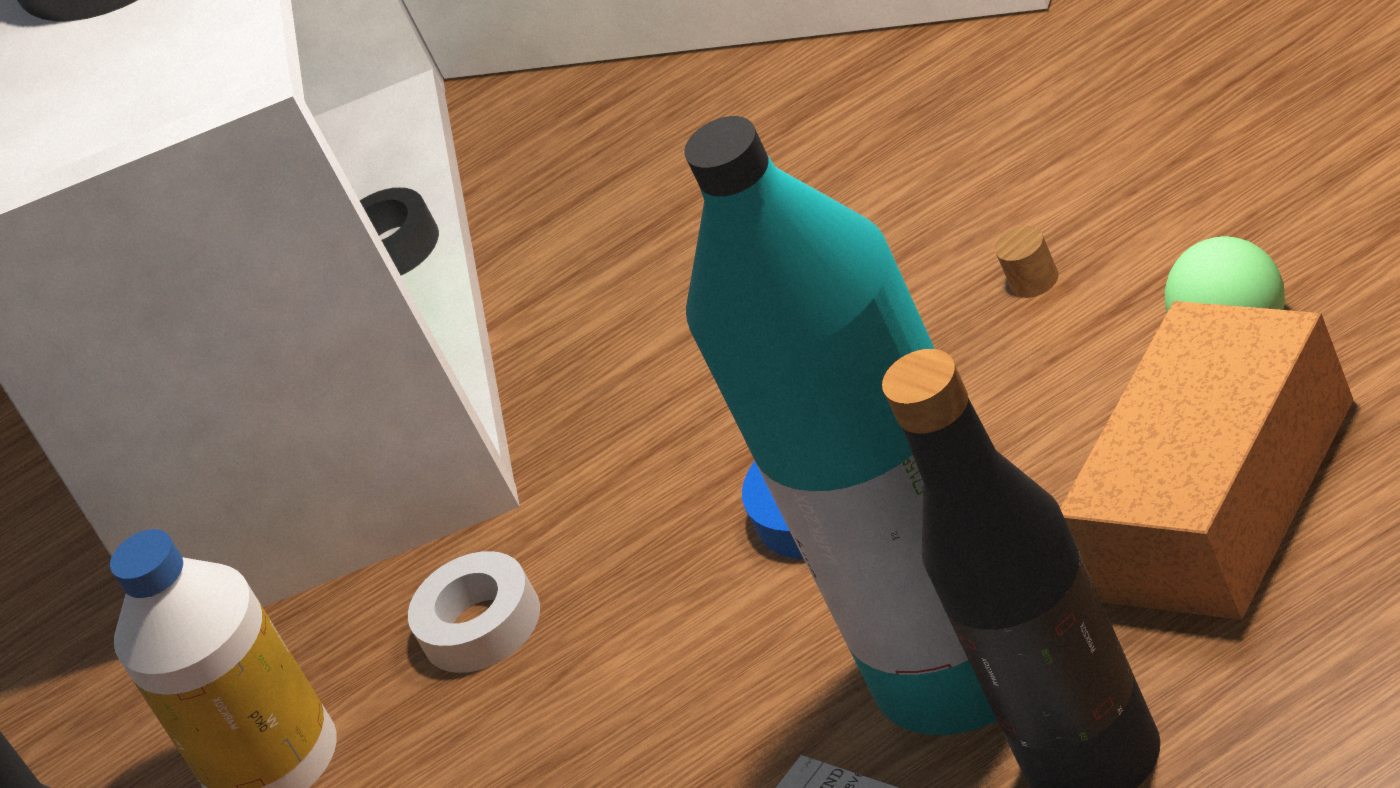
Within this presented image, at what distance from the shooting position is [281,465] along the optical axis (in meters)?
2.111

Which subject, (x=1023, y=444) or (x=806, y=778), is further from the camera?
(x=1023, y=444)

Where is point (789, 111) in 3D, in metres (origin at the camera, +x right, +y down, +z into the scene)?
(0.046, -0.145, 2.296)

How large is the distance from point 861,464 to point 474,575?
0.324 meters

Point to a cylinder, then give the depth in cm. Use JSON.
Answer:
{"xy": [1026, 261], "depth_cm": 210.8}

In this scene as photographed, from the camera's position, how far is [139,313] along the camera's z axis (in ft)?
6.702

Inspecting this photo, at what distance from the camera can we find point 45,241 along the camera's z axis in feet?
6.595

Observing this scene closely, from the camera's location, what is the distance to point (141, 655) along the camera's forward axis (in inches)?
78.82

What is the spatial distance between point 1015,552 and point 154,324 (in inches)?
18.54

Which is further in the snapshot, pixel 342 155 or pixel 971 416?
pixel 342 155

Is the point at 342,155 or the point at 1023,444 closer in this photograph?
the point at 1023,444

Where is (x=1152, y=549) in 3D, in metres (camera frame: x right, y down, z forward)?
(0.194, 0.067, 1.911)

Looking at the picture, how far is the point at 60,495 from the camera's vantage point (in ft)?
7.500

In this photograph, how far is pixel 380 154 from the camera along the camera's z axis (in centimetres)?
237.0

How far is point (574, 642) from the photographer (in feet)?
6.773

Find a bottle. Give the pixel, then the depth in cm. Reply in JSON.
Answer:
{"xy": [1019, 594], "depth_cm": 179.0}

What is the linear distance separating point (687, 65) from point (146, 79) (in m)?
0.407

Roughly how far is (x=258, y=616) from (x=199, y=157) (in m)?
0.209

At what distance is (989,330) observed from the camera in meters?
2.116
